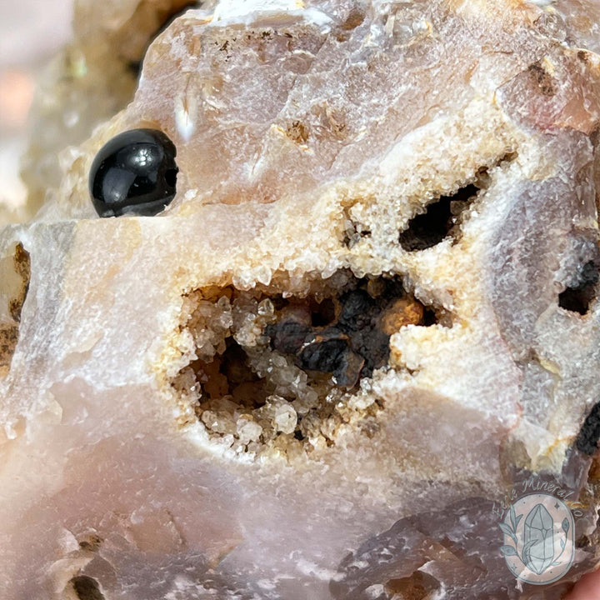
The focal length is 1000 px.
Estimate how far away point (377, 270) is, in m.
0.08
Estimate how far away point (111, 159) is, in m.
0.08
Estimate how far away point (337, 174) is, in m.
0.08
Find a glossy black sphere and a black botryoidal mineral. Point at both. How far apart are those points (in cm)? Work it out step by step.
Glossy black sphere: pixel (134, 174), depth ≈ 8.0 cm
Black botryoidal mineral: pixel (342, 334), depth ≈ 7.8 cm
Offset across the image ≈ 2.1 cm
Depth offset = 8.0 - 7.8 = 0.2 cm
Total distance = √(offset across the image² + depth offset²) = √(2.1² + 0.2²) = 2.1 cm
